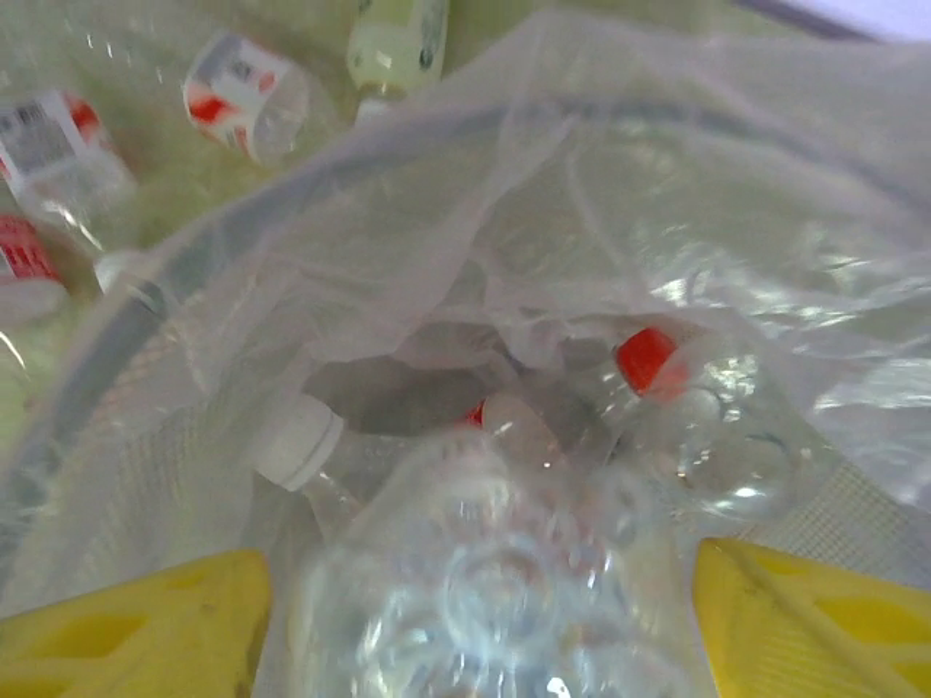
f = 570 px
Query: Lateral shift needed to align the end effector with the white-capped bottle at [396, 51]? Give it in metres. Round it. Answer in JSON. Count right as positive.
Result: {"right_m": -0.05}
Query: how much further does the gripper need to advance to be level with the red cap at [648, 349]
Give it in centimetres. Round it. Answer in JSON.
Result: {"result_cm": 13}
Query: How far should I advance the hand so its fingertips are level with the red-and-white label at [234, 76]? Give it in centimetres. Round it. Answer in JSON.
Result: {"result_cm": 31}
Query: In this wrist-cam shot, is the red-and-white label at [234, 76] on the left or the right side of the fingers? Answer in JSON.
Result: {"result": "left"}
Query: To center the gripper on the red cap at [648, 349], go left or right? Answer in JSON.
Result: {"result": "right"}
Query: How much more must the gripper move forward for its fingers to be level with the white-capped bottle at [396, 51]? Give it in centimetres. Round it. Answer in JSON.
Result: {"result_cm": 34}
